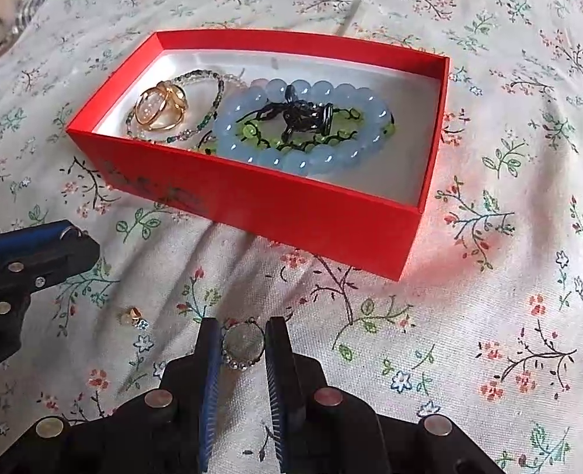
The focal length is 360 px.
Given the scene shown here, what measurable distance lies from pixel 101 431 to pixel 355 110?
0.15m

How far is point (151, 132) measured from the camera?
0.566 ft

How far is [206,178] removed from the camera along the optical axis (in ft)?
0.47

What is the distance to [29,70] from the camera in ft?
0.97

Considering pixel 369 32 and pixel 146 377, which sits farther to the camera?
pixel 369 32

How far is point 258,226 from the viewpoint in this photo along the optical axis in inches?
6.58

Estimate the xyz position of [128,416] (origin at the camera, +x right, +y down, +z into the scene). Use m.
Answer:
(-0.035, 0.040, 0.066)

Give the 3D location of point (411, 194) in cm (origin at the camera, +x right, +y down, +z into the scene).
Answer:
(4.5, -1.6, 12.7)

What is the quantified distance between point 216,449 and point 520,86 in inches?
11.65

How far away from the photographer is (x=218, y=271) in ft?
0.57

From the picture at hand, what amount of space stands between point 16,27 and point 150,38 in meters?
0.68

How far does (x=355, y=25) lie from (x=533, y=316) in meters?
0.25

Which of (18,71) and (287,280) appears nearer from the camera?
(287,280)

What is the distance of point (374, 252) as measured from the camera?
0.466ft

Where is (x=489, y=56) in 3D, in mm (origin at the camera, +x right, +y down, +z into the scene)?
(174, -151, 244)

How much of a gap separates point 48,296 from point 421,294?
0.20 m

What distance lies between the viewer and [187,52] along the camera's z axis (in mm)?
197

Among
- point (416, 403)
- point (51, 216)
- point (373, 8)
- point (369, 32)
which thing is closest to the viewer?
point (416, 403)

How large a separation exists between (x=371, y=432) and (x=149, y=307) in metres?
0.13

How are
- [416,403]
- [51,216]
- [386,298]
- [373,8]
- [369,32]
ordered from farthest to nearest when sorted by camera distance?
[373,8], [369,32], [51,216], [386,298], [416,403]

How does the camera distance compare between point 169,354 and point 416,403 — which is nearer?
point 416,403

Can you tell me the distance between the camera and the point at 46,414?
13.4 centimetres

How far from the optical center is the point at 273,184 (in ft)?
0.42
